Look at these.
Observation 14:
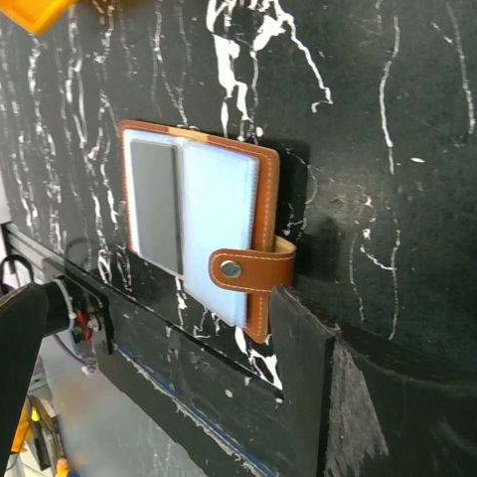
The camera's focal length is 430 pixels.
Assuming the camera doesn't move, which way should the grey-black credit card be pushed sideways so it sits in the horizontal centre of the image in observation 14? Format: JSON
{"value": "right"}
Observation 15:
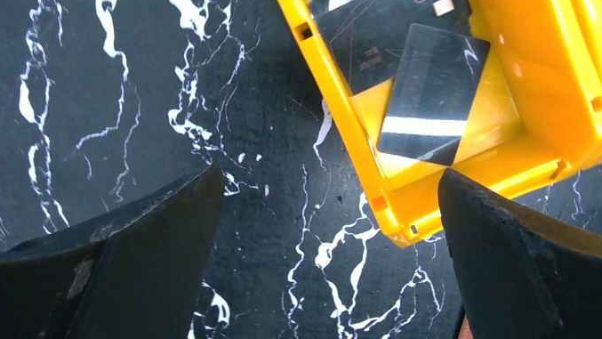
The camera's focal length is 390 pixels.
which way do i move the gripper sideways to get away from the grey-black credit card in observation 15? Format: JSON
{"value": "left"}
